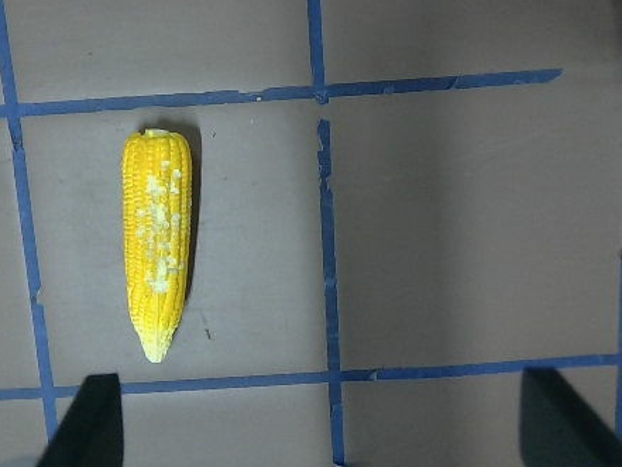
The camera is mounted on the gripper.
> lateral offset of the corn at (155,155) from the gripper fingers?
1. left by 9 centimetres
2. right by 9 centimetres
1. left by 9 centimetres
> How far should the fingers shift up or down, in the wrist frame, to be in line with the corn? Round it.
Up by 2 centimetres
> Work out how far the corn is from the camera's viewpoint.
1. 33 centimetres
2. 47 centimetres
2. 47 centimetres
